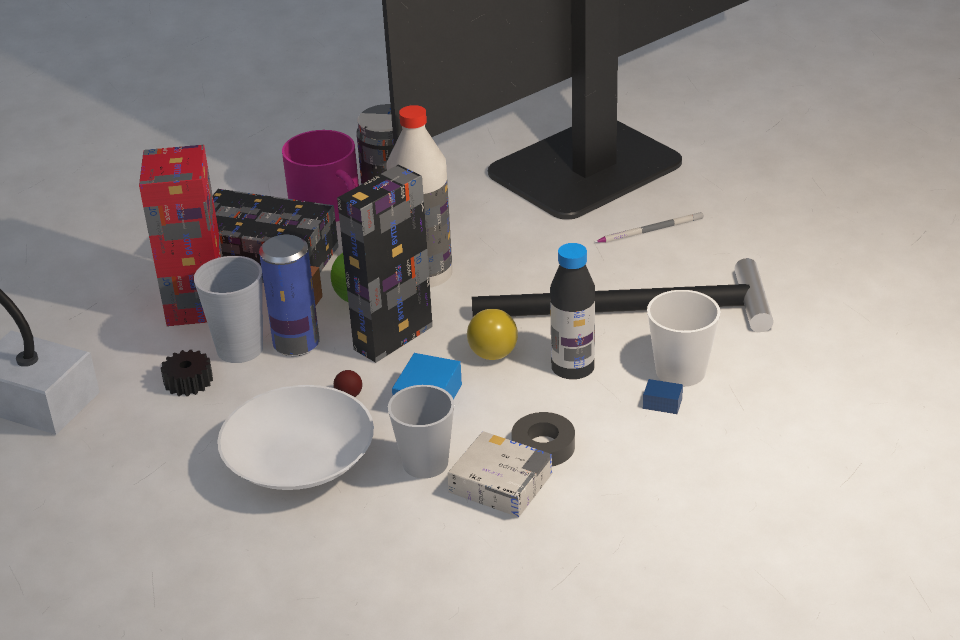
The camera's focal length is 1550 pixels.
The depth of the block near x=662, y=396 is 5.4 ft.
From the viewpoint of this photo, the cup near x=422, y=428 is 5.0 ft away.
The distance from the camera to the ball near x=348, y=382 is 5.5 ft.
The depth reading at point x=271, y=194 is 6.7 ft.
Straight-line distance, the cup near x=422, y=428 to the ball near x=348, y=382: 0.5 ft.
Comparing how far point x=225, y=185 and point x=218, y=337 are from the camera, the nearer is point x=218, y=337.
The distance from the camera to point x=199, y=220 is 5.7 ft.
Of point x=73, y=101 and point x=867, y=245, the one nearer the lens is point x=867, y=245.
